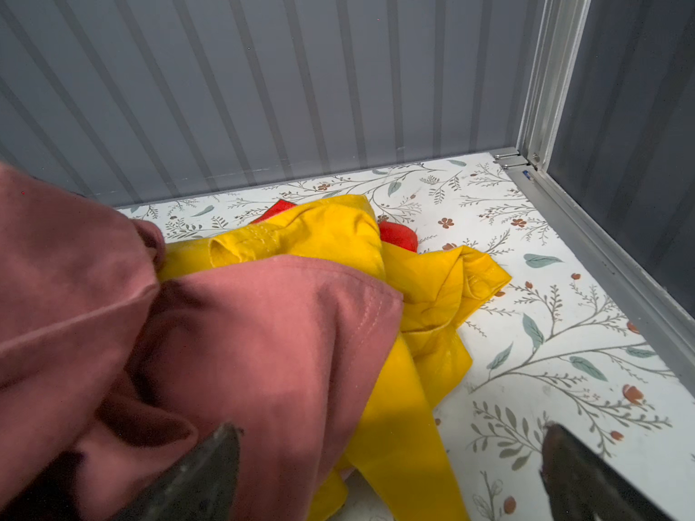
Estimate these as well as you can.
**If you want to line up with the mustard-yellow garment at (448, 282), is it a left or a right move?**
Right

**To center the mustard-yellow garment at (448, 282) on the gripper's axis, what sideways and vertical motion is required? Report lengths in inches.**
Right by 1.8 inches, down by 1.3 inches

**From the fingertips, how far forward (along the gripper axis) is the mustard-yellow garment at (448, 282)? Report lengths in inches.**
Approx. 5.9 inches

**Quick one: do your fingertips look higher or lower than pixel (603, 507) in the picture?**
Higher

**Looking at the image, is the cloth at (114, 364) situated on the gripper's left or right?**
Left

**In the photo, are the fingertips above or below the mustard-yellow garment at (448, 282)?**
Below

